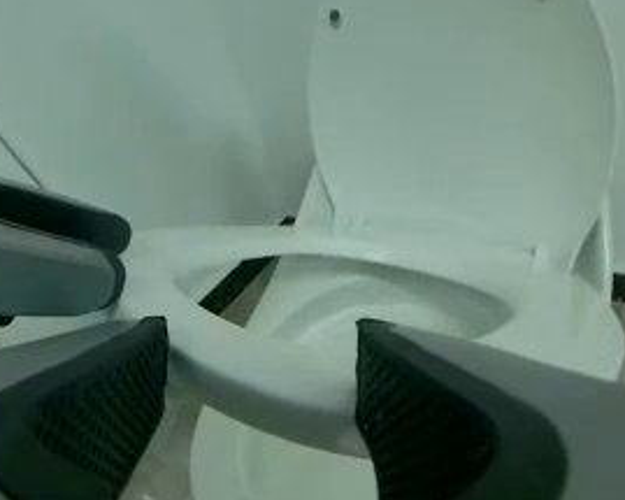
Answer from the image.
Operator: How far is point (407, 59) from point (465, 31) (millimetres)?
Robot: 79
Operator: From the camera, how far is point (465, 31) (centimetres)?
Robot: 32.5
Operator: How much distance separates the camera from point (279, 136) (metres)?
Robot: 1.003
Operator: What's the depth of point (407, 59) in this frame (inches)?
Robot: 15.0
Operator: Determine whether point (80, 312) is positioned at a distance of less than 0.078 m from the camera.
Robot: no
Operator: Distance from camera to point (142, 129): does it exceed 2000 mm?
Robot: no
